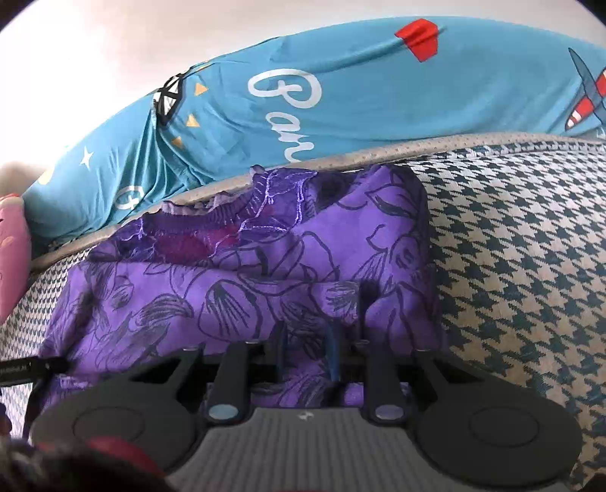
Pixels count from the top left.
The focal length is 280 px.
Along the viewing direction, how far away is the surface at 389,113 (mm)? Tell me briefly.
Seen from the camera, the surface at 389,113 lies at a depth of 285mm.
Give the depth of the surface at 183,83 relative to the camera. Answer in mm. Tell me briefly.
The surface at 183,83 is at a depth of 299mm.
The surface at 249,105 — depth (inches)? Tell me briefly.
The range from the camera to the surface at 249,105 is 11.8in.
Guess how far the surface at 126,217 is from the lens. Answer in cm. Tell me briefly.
The distance between the lens and the surface at 126,217 is 40.0cm.
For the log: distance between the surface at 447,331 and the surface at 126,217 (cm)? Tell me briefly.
Between the surface at 447,331 and the surface at 126,217, the distance is 47.1cm.
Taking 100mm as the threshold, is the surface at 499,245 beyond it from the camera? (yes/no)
yes
